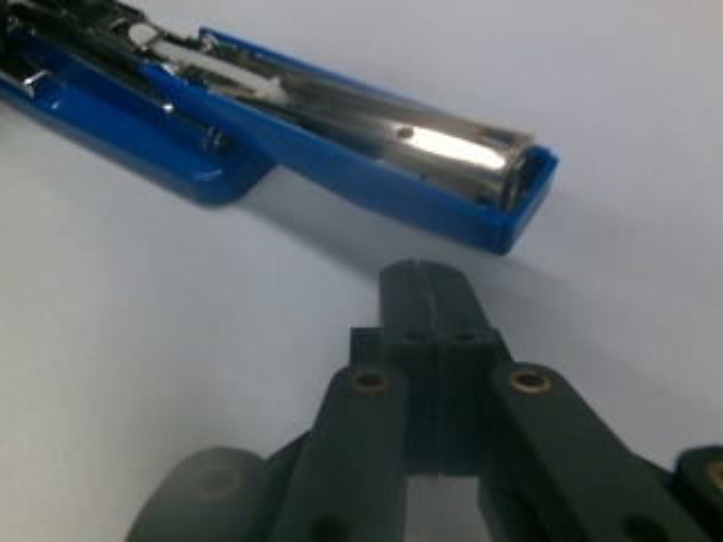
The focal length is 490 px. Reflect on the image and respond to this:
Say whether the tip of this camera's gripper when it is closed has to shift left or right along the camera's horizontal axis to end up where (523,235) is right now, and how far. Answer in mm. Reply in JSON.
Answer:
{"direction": "right", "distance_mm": 33}

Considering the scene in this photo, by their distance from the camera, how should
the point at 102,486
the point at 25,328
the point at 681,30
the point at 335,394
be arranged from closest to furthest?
the point at 335,394
the point at 102,486
the point at 25,328
the point at 681,30

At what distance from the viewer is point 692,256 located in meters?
0.127

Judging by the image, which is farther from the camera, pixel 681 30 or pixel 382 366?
pixel 681 30

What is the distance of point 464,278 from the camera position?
9.4 centimetres

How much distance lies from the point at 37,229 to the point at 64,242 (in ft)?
0.040

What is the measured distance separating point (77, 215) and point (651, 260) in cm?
16.6

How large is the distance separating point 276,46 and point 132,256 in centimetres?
10.7

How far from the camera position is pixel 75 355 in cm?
12.5

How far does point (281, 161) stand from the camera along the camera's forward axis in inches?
5.12

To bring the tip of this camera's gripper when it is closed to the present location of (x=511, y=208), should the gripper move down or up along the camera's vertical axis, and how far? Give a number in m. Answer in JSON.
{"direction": "up", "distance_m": 0.019}

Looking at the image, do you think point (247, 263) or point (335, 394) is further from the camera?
point (247, 263)

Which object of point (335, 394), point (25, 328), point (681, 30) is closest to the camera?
point (335, 394)

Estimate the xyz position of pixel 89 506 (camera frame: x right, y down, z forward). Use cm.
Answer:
(-5.8, 5.0, 10.5)

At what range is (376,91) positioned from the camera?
0.396ft

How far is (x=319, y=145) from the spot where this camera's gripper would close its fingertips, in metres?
0.042

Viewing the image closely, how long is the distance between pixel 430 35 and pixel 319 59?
0.149 ft

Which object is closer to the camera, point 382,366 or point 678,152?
point 382,366

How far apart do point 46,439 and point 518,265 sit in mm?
122

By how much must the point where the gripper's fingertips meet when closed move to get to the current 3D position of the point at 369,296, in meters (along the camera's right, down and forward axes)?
(-0.010, 0.000, 0.016)

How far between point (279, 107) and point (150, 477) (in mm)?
91

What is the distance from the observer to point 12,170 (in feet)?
0.546

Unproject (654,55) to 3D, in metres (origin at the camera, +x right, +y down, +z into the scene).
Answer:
(0.108, -0.080, 0.177)

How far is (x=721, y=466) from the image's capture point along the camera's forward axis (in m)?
0.053

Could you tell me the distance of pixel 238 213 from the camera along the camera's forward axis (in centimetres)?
14.8

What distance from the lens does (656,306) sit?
0.120m

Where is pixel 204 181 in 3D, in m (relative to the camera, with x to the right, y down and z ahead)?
(-0.045, -0.026, 0.143)
